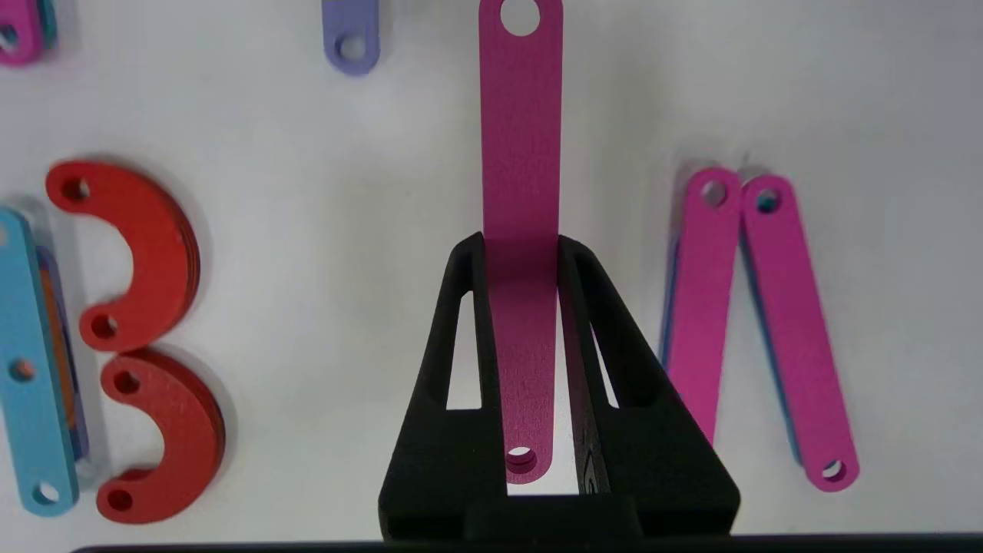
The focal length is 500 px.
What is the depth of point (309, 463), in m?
0.20
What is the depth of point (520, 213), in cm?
12.3
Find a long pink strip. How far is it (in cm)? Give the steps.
Position in the image: (711, 217)
Opposite edges: (672, 300), (728, 307)
Size in the image = √((728 - 672)² + (307 - 300)²) = 56 px
Real size ≈ 2.1 cm
Depth = focal length × real size / size in the image = 500 × 2.1 / 56 = 18.8 cm
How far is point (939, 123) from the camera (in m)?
0.18
